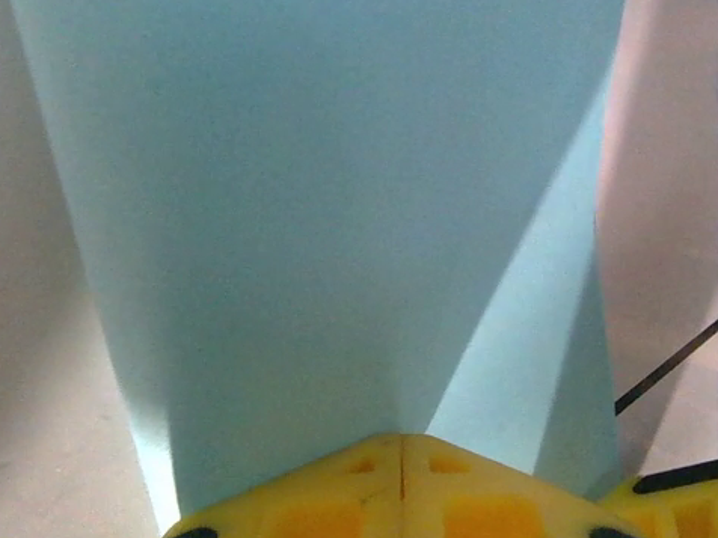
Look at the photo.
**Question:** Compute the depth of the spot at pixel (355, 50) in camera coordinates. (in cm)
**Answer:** I'd estimate 7.7 cm.

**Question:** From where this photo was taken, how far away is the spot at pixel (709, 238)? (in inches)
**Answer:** Around 6.2 in.

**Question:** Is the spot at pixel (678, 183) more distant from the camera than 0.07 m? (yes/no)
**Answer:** yes

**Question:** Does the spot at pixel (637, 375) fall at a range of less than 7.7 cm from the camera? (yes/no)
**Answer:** no

